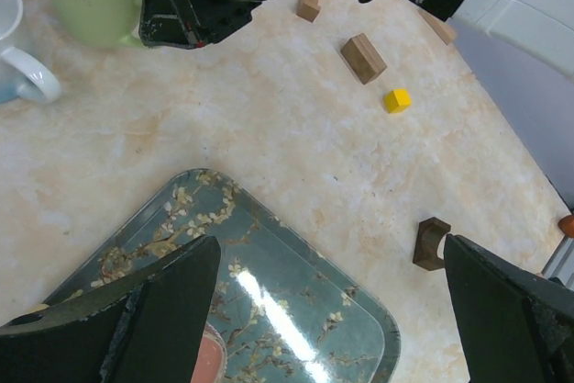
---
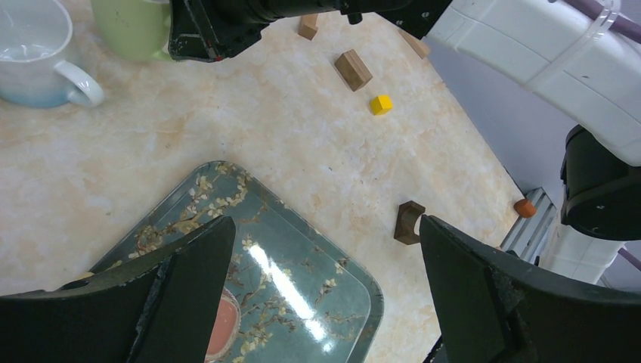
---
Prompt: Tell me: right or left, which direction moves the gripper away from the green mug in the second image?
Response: right

